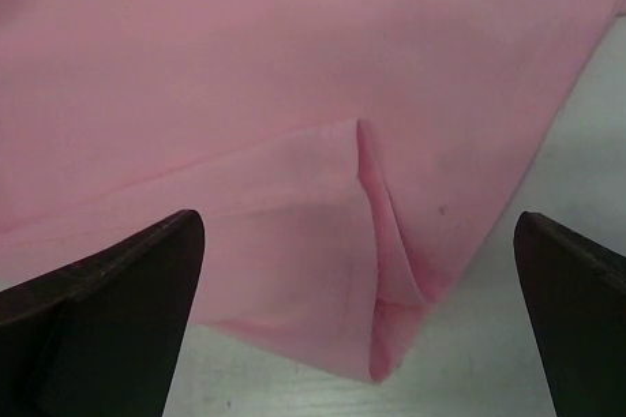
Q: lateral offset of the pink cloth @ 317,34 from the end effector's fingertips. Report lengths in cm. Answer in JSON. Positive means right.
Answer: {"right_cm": -1.4}
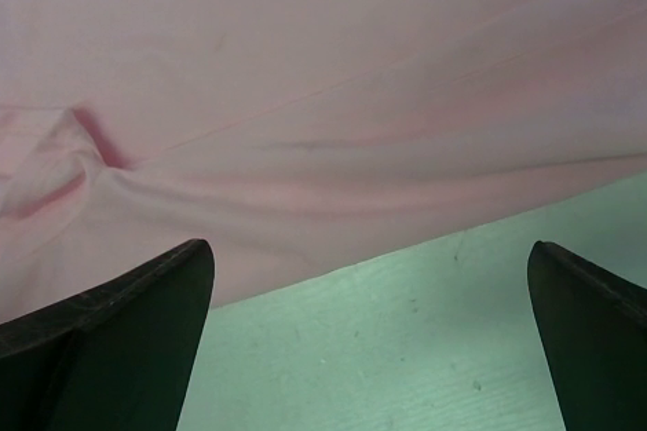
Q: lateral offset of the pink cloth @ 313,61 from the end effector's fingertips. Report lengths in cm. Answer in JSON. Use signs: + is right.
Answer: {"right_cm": -3.1}
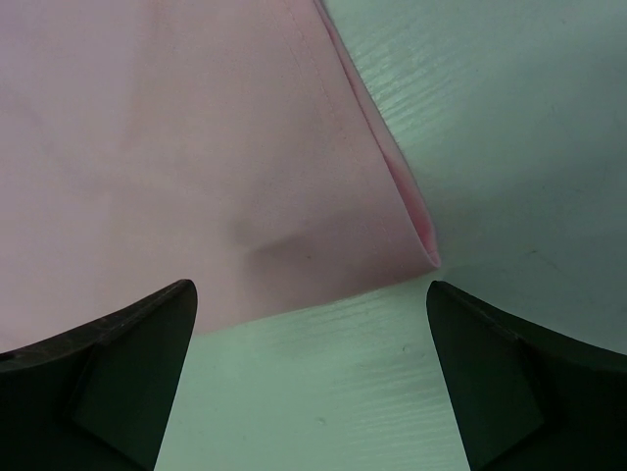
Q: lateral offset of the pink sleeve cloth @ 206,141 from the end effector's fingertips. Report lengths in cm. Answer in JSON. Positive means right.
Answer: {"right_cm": -4.4}
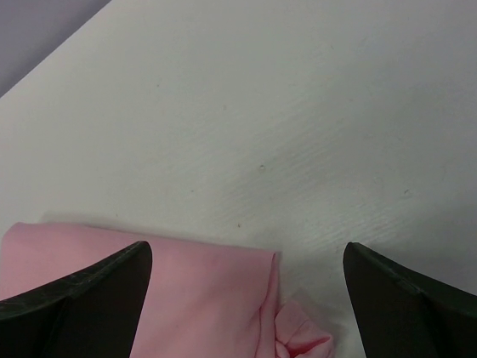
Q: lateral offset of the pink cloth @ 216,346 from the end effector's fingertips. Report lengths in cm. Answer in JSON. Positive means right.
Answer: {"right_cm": -1.6}
